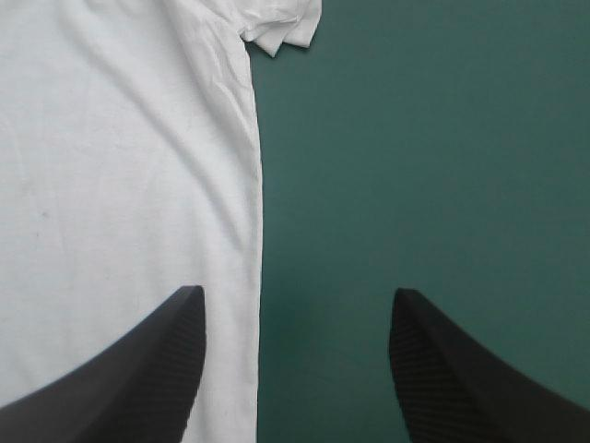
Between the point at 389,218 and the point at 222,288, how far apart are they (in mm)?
131

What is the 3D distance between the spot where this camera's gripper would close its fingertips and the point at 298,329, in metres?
0.204

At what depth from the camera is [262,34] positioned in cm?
35.0

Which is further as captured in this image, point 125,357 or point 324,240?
point 324,240

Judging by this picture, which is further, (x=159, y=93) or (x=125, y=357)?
(x=159, y=93)

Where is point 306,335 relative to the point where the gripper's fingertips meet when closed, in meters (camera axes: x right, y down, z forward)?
(0.007, 0.062, 0.195)

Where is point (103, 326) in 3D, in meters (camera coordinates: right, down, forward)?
(-0.127, 0.084, 0.306)

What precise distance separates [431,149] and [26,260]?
0.982 feet

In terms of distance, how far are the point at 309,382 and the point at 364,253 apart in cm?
9.7

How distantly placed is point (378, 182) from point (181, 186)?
0.477ft

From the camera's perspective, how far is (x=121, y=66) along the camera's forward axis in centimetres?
34.1

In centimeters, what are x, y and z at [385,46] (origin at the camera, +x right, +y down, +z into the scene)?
(7.3, -12.1, 36.2)

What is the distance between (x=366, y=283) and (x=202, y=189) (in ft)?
0.448

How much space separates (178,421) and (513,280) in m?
0.298

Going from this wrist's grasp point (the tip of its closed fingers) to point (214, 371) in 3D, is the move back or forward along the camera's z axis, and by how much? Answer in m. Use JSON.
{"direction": "forward", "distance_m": 0.179}

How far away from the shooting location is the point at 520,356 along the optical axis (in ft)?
1.063

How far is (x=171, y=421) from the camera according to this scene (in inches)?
3.73

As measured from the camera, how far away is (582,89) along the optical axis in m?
0.365

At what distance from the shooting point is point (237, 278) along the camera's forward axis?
31.7cm

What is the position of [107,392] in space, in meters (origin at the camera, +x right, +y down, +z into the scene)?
(-0.029, 0.030, 0.071)

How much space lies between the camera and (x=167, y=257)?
31.6cm

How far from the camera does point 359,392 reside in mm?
313

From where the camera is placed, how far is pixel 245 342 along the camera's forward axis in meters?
0.307

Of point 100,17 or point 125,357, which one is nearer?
point 125,357

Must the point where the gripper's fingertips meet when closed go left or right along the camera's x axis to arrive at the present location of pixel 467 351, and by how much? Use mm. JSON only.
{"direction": "right", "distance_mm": 32}
